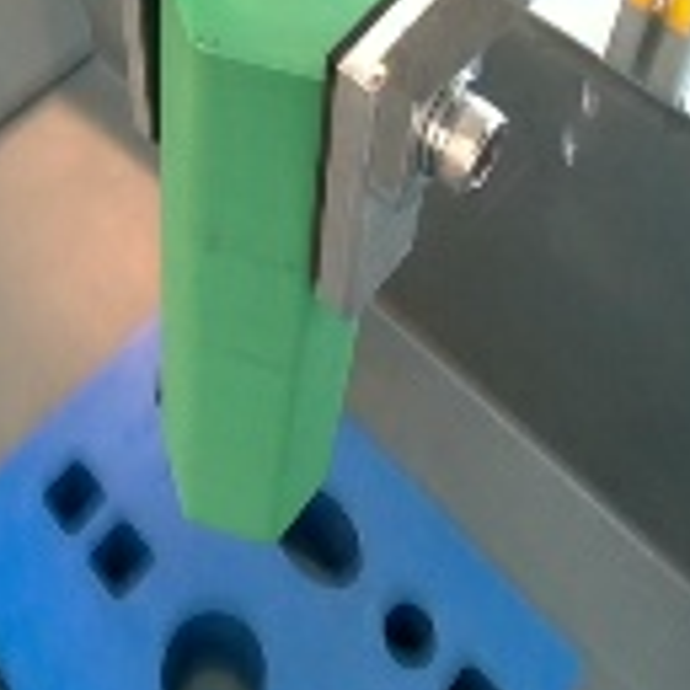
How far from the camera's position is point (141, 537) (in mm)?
368

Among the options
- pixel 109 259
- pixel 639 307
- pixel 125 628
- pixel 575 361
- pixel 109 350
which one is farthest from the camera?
pixel 109 259

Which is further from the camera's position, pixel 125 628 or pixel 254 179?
pixel 125 628

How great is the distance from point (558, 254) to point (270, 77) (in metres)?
0.319

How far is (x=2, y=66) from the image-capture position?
21.34 inches

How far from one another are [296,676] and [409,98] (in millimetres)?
266

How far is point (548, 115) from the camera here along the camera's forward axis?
39.0 cm

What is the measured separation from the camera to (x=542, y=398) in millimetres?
464

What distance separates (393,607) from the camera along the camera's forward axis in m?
0.369

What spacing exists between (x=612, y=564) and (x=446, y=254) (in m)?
0.147

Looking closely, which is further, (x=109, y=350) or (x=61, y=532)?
(x=109, y=350)

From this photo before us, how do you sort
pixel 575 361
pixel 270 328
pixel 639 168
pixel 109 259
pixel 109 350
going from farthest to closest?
pixel 109 259
pixel 109 350
pixel 575 361
pixel 639 168
pixel 270 328

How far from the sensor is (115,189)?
0.529 metres

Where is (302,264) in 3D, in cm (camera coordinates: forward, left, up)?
(13.8, 0.7, 1.0)

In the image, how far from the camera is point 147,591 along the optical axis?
35.4 centimetres

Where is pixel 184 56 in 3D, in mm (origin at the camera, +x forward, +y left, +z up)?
(124, 24, 33)

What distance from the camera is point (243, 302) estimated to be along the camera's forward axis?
144 mm

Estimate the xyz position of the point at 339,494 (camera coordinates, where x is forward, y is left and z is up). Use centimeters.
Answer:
(39.2, 0.3, -5.2)

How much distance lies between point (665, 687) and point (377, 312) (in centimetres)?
21.0

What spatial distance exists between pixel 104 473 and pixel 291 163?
27.9cm

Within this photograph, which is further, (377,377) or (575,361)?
(377,377)

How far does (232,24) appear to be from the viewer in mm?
122

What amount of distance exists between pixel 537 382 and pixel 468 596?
0.392 ft
